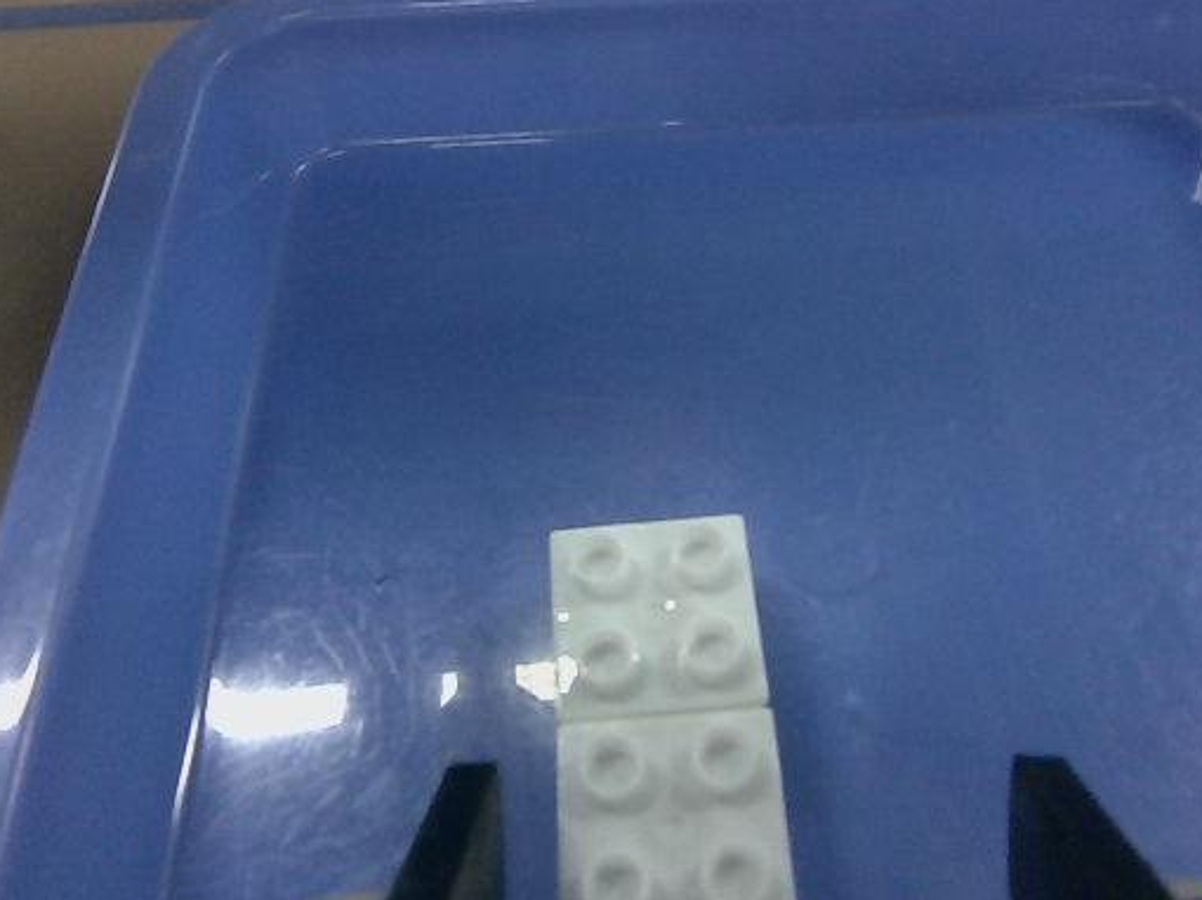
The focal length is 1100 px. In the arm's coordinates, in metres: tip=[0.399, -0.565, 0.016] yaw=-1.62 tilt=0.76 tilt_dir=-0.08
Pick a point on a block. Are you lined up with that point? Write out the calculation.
Block: at (675, 858)
Going straight down, the gripper lands at: (752, 807)
Error right in the picture ≈ -0.012 m
Error up in the picture ≈ -0.008 m
Picture right, in the arm's axes = (cos(yaw), sin(yaw)) = (cos(-1.62), sin(-1.62)) = (-0.049, -0.999)
Picture up, in the arm's axes = (-sin(yaw), cos(yaw)) = (0.999, -0.049)
Move = error right × picture right + error up × picture up = -0.012 × (-0.049, -0.999) + (-0.008) × (0.999, -0.049) = (-0.007, 0.012) m
Goal = tip + move = (0.399, -0.565) + (-0.007, 0.012) = (0.392, -0.553) m
Length of the move = √((-0.007)² + 0.012²) = 0.014 m
Lined up (within 0.02 m)? 0.014 < 0.02, so yes
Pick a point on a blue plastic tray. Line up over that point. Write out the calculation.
Blue plastic tray: at (993, 272)
Going straight down, the gripper lands at: (752, 807)
Error right in the picture ≈ 0.059 m
Error up in the picture ≈ 0.116 m
Picture right, in the arm's axes = (cos(yaw), sin(yaw)) = (cos(-1.62), sin(-1.62)) = (-0.049, -0.999)
Picture up, in the arm's axes = (-sin(yaw), cos(yaw)) = (0.999, -0.049)
Move = error right × picture right + error up × picture up = 0.059 × (-0.049, -0.999) + 0.116 × (0.999, -0.049) = (0.113, -0.065) m
Goal = tip + move = (0.399, -0.565) + (0.113, -0.065) = (0.512, -0.630) m
Length of the move = √(0.113² + (-0.065)²) = 0.130 m
Lined up before moving (within 0.02 m)? 0.130 ≥ 0.02, so no
